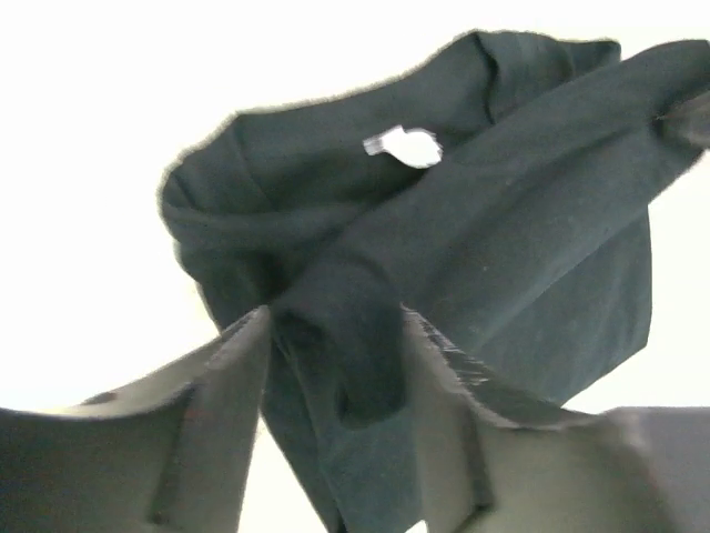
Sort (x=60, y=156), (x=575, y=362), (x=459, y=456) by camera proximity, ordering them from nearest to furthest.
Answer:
(x=459, y=456) → (x=60, y=156) → (x=575, y=362)

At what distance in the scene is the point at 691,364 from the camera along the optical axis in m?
0.397

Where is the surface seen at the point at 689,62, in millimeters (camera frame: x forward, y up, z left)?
(206, 99, -161)

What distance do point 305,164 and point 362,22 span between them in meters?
0.079

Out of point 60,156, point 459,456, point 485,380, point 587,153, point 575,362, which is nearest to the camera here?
point 459,456

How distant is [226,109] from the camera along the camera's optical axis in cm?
18.9

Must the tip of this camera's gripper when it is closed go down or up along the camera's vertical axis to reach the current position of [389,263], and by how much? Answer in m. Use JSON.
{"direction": "up", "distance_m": 0.020}

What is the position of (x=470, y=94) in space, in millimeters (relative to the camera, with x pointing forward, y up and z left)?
(233, 94, -63)

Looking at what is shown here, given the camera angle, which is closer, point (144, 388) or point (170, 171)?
point (144, 388)

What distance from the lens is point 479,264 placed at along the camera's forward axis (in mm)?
174

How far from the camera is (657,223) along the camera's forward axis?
0.339m

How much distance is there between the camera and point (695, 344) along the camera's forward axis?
0.394 metres

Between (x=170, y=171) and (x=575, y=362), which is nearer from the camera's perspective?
(x=170, y=171)

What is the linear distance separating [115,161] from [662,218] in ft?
1.251

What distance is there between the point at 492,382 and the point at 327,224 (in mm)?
116

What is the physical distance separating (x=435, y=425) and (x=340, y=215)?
12.0 centimetres

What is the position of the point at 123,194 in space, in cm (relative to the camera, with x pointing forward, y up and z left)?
(17.7, 3.0, 9.4)

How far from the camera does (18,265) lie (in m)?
0.165

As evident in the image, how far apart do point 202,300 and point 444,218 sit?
11.3cm

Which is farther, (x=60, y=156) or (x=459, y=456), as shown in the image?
(x=60, y=156)

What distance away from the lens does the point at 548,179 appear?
0.188 metres

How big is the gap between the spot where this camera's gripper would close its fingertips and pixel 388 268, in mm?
32

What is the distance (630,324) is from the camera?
287 millimetres

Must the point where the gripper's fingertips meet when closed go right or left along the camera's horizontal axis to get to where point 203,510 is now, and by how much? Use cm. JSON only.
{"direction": "left", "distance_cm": 2.3}

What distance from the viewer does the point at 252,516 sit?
0.224 meters

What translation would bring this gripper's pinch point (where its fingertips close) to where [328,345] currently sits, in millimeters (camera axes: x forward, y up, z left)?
(13, -11, 3)

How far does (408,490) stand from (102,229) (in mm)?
183
